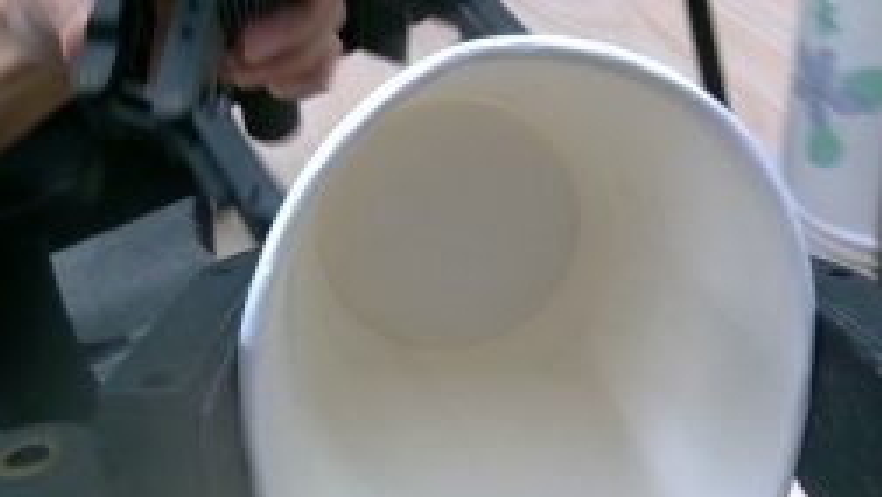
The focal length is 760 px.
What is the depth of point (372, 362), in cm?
14.5
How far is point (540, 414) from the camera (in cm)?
13.0
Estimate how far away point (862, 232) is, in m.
0.20
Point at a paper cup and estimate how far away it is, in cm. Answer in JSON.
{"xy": [519, 393], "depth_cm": 13.8}
